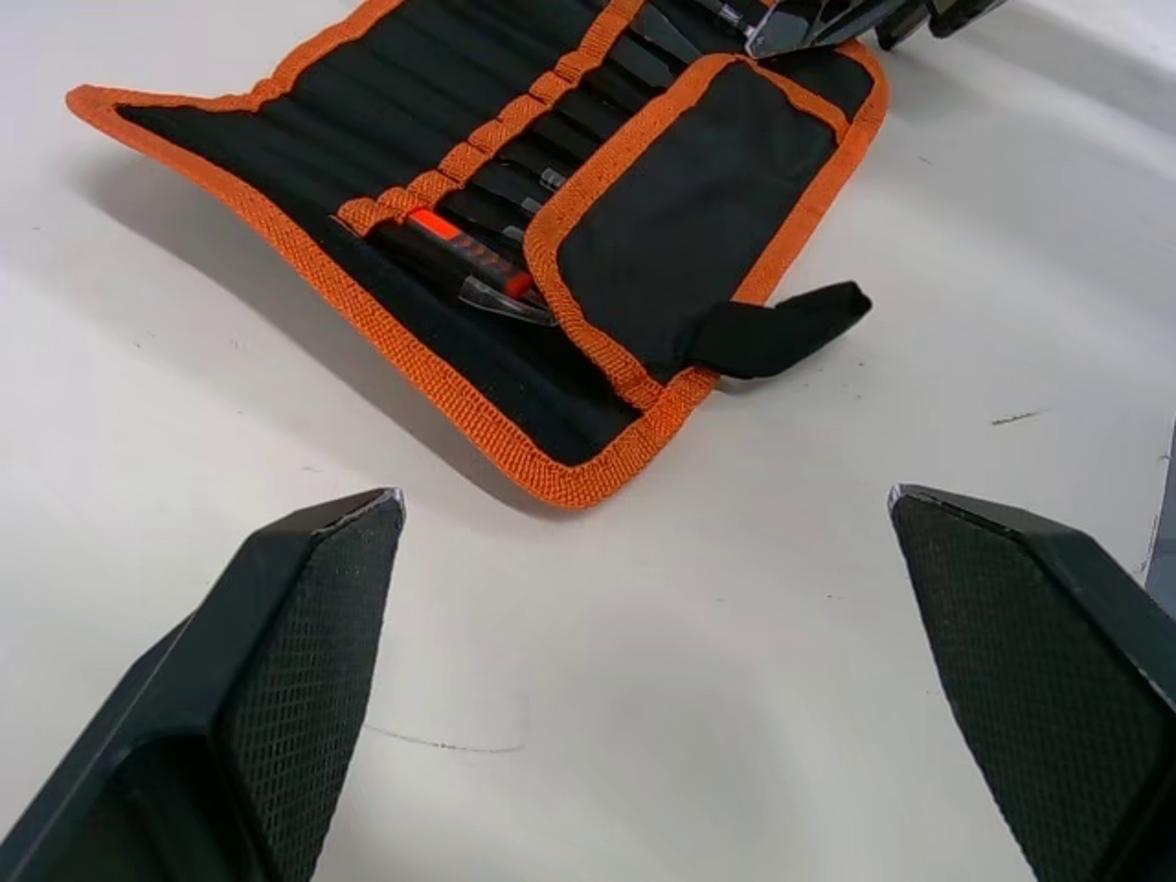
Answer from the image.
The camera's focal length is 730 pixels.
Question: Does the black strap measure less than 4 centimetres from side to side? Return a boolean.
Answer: True

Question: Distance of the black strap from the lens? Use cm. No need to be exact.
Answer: 18 centimetres

